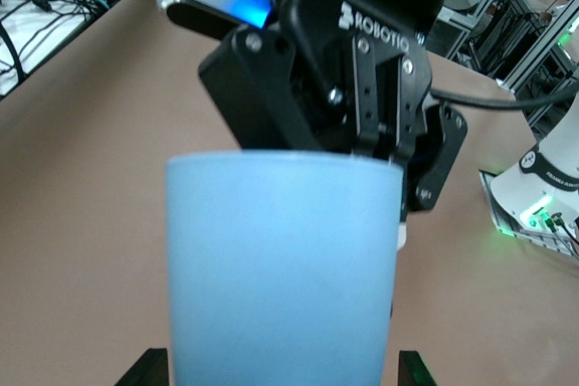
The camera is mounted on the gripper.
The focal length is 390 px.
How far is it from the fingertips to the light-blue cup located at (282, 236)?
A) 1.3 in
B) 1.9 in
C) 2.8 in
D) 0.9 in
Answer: C) 2.8 in
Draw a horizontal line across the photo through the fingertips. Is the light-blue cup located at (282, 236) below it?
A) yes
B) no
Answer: B) no
